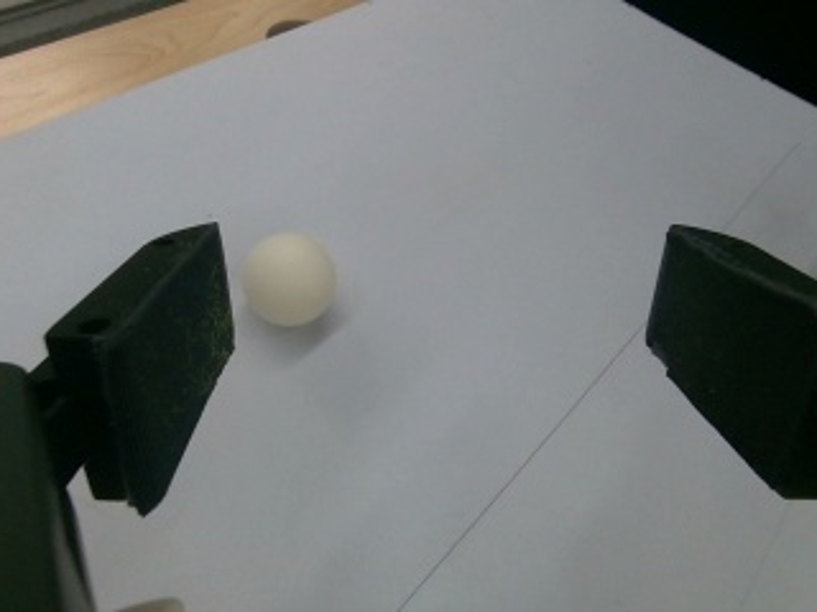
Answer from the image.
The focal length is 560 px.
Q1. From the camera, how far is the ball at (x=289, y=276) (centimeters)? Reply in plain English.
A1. From where the picture was taken, the ball at (x=289, y=276) is about 22.3 centimeters away.

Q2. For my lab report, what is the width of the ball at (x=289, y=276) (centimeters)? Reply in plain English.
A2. Edge to edge, the ball at (x=289, y=276) spans 3.8 centimeters.

